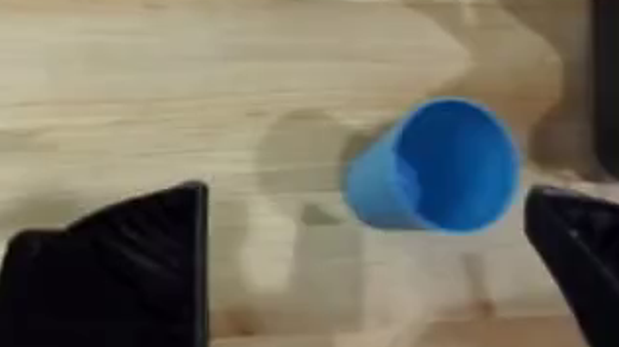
Prompt: Where in the image do you see the cup, and how far from the camera (in millimeters)? If something is missing from the image, reply "not visible".
Response: [434, 166], 477 millimeters

